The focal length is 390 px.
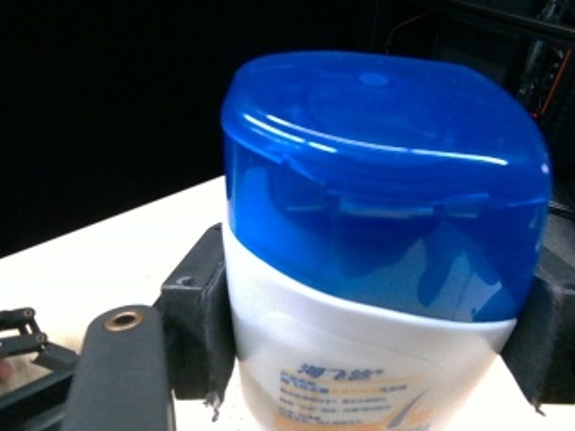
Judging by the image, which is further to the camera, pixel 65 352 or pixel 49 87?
pixel 49 87

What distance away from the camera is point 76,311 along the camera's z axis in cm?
39.3

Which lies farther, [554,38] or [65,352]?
[554,38]

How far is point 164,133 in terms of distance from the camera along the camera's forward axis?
0.856 metres

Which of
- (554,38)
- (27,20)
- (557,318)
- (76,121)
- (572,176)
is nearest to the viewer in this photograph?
(557,318)

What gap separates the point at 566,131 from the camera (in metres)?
1.474

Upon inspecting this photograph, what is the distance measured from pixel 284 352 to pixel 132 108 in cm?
81.1

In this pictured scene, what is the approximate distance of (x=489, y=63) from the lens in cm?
111.0

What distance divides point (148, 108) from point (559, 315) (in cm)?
84.2

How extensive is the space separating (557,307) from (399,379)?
0.031m

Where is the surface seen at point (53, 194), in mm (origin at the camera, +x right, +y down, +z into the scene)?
(-436, -39, 770)

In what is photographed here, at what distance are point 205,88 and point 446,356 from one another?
880 mm

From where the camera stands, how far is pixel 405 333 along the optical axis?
2.47 inches

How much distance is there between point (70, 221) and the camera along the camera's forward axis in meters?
0.814

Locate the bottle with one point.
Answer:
(374, 225)

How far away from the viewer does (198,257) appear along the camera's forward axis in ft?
0.271

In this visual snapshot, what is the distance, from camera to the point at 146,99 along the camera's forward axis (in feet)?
2.616

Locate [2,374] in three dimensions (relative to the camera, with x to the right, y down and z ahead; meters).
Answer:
(-0.228, 0.128, 0.335)
